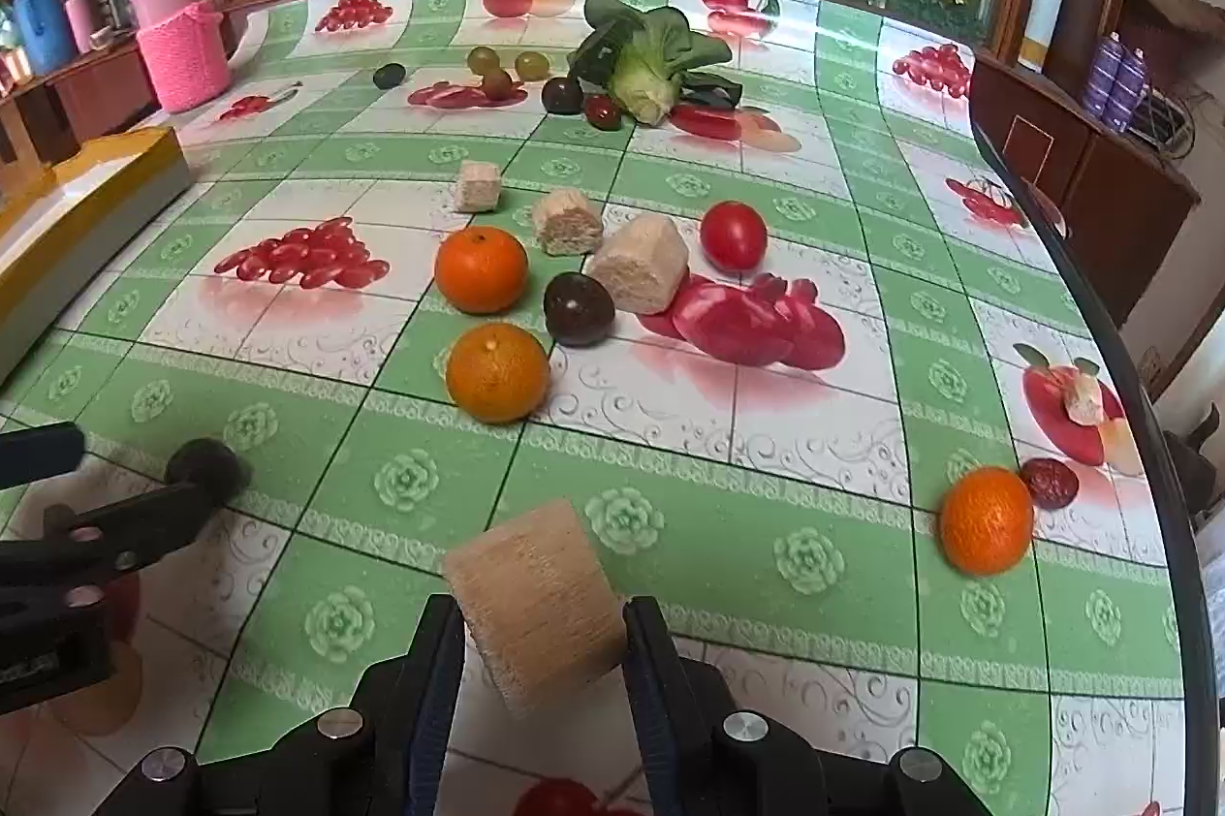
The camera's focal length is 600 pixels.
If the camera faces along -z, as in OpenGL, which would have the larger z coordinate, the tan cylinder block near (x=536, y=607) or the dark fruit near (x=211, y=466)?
The tan cylinder block.
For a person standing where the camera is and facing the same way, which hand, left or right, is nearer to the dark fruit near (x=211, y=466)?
Left.
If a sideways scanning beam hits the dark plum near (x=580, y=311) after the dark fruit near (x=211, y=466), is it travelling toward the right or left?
Right.
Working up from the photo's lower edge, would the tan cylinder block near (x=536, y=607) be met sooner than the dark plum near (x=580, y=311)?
Yes.
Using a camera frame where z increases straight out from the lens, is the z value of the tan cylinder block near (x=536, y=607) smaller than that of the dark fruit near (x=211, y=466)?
Yes.
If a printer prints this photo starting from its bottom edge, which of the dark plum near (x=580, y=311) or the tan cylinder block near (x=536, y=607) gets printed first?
The tan cylinder block.
